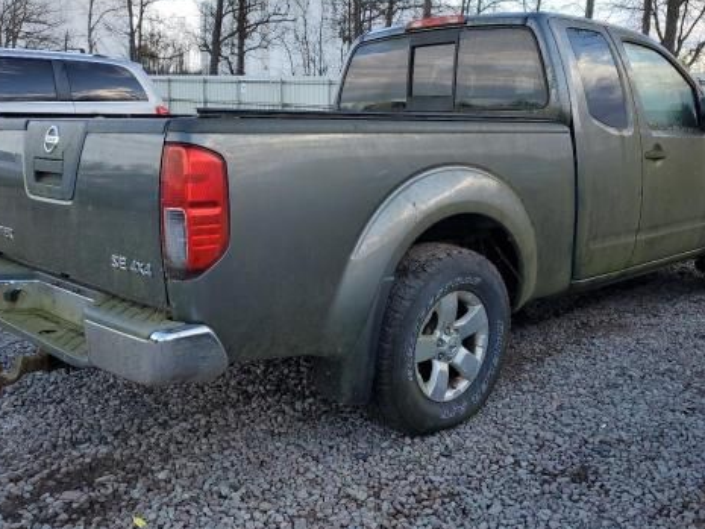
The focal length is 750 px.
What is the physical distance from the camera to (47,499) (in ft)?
9.27

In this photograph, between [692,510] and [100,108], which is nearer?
[692,510]

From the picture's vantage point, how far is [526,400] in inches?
144

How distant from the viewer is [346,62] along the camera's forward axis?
5.02 meters

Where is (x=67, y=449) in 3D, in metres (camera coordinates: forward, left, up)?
(3.22, 1.19, -0.78)

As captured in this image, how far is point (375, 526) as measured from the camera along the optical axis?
104 inches

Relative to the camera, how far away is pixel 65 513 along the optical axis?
8.98 feet

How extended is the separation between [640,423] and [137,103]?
319 inches

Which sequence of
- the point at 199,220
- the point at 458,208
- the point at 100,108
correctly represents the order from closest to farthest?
the point at 199,220 < the point at 458,208 < the point at 100,108

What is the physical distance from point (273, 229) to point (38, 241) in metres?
1.19

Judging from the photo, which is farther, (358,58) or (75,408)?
(358,58)

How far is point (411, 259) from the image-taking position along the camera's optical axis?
10.3 ft

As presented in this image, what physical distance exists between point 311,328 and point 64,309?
105 centimetres

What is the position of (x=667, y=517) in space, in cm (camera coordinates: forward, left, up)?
(264, -113, -91)

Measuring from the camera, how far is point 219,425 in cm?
344

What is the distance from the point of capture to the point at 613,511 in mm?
2684

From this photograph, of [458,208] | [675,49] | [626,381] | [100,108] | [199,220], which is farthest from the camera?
[675,49]

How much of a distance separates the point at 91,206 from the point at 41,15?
51.7m

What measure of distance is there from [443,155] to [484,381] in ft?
3.46

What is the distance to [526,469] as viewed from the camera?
9.85 ft

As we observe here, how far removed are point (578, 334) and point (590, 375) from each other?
72 cm

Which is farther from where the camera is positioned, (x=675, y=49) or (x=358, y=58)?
(x=675, y=49)

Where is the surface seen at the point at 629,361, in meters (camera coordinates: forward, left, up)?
(4.16, -1.56, -0.55)
